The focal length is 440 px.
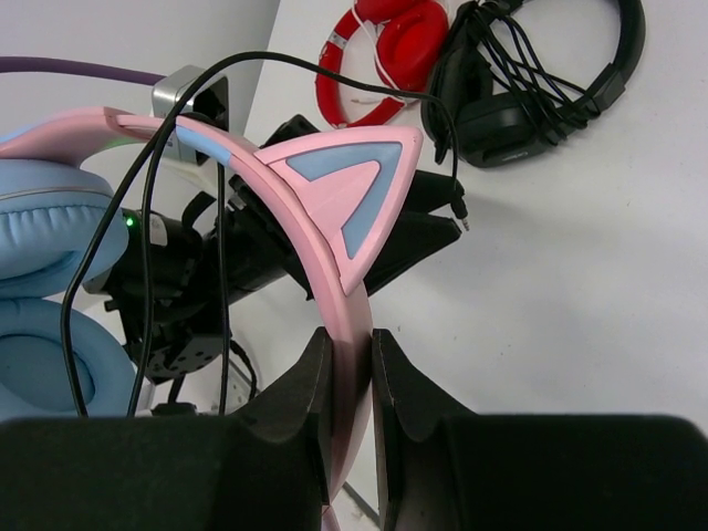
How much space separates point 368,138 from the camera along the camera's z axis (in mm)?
127

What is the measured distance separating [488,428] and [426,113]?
400 millimetres

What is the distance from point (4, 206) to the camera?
150 millimetres

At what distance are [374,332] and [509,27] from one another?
0.398m

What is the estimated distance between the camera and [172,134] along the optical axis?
15.8 cm

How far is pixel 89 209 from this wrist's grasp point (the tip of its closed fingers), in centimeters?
11.6

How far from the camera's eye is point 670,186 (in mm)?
328

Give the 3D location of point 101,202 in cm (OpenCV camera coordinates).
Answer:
(-10.5, -2.7, 17.3)

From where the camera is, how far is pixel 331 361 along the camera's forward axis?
0.113m

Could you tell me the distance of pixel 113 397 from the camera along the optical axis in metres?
0.194

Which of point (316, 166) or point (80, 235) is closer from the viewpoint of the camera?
point (316, 166)

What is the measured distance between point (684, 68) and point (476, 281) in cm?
23.5

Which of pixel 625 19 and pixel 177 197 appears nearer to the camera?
pixel 625 19

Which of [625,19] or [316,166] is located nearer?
[316,166]

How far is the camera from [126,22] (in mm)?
644

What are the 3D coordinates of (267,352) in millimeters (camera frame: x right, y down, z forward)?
(-141, 121, 645)

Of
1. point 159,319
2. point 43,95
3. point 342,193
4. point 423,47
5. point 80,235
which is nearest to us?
point 342,193

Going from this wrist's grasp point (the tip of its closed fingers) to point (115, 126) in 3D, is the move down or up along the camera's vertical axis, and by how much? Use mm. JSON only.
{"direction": "up", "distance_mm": 71}

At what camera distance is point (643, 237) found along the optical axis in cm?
33.8

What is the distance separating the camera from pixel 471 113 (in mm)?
365

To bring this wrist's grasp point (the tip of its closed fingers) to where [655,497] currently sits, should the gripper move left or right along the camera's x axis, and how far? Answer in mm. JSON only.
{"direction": "right", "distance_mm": 23}

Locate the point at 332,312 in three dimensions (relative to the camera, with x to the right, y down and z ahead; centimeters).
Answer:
(-0.9, 1.2, 12.6)

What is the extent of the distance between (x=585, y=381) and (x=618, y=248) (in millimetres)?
112

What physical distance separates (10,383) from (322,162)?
0.155 m

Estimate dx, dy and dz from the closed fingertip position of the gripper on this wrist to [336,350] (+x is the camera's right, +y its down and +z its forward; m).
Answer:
(-0.004, 0.001, -0.024)

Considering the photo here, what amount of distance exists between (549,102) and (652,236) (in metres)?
0.131

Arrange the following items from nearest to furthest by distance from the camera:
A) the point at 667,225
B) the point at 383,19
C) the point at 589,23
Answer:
the point at 667,225 < the point at 589,23 < the point at 383,19
